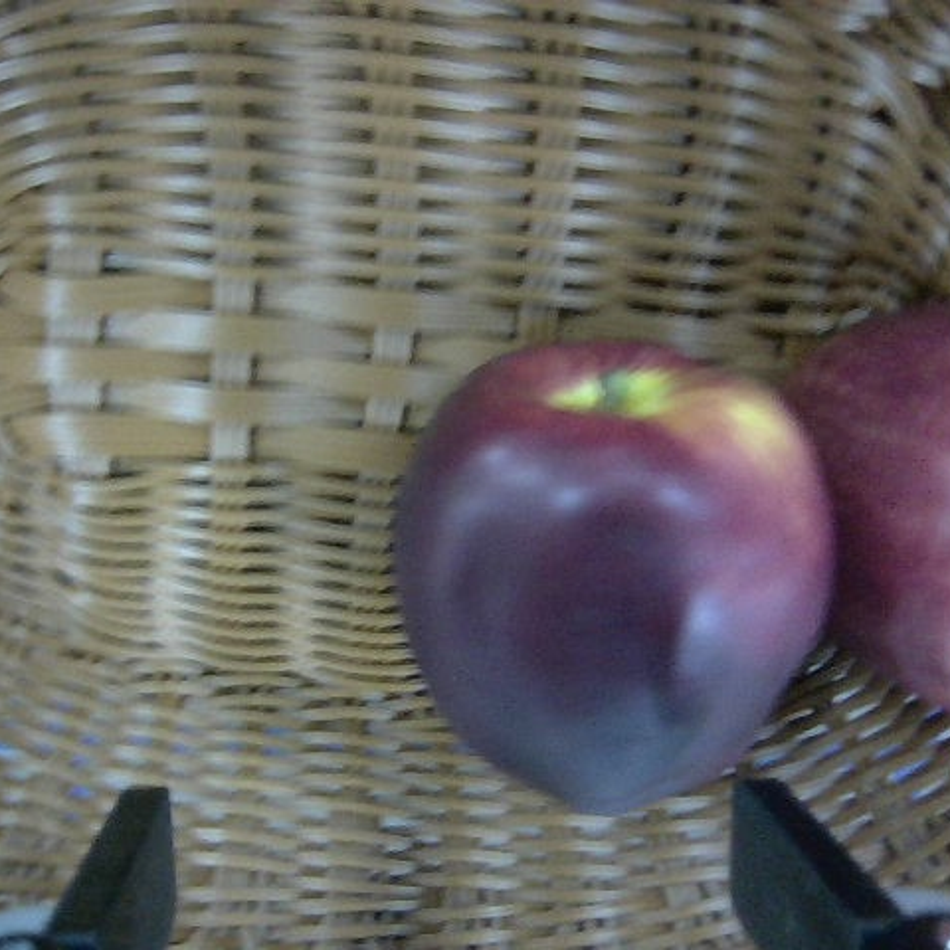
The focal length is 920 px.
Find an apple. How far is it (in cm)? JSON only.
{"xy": [614, 533], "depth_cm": 14.7}
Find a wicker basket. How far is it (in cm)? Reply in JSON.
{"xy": [121, 285], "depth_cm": 19.6}
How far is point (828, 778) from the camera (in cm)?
22.9
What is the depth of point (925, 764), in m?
0.221
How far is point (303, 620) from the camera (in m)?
0.229
